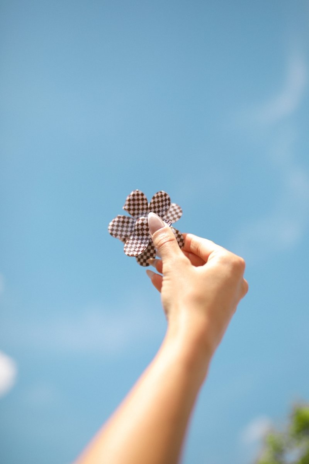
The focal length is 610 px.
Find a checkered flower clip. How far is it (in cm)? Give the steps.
Position in the image: (140, 223)
Edge pixels: (124, 251), (167, 195)
Size in pixels = √((167 − 124)² + (251 − 195)²) = 71 px
True size ≈ 6.5 cm
Depth = focal length × true size ÷ size in pixels = 610 × 6.5 ÷ 71 = 55.8 cm
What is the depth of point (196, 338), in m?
0.343
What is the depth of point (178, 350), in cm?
33.4
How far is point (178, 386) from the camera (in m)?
0.318
